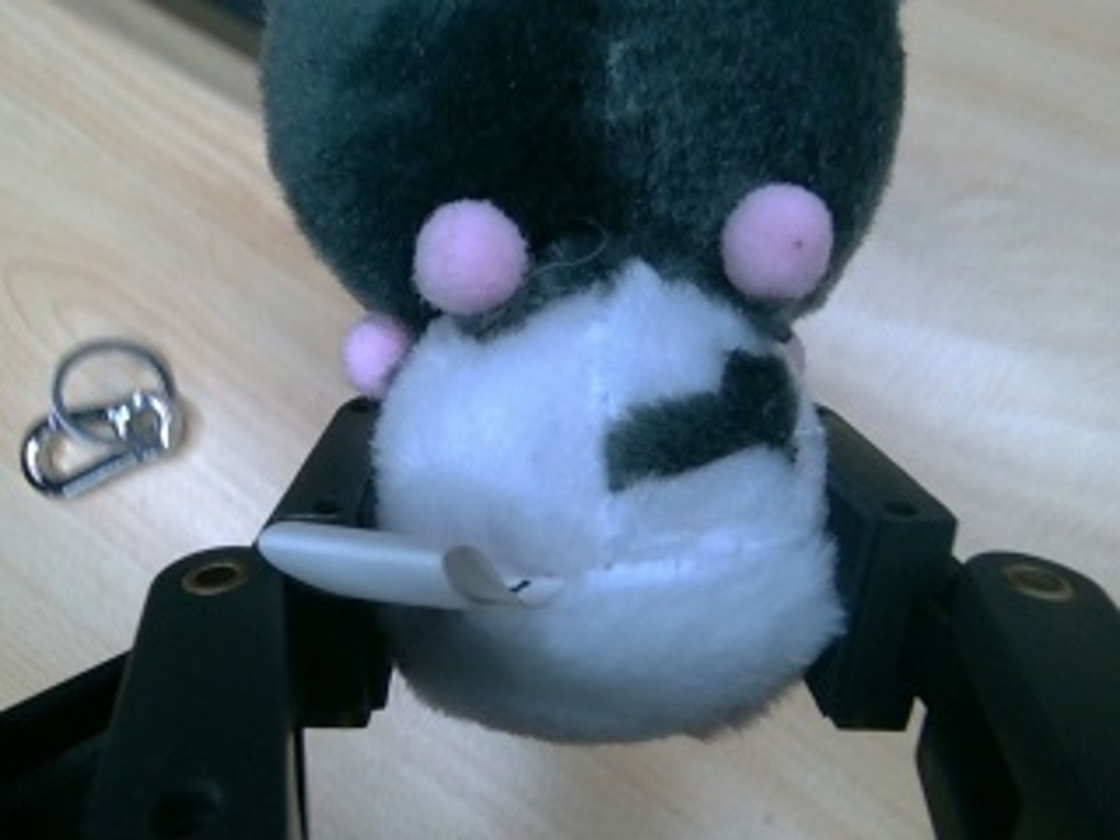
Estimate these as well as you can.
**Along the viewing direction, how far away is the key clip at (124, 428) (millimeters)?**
211 mm

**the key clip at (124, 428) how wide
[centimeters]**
4.7 cm

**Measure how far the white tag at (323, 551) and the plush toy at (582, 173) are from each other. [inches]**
1.6 in

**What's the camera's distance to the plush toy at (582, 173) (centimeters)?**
6.4 cm

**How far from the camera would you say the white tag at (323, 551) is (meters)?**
0.068 m

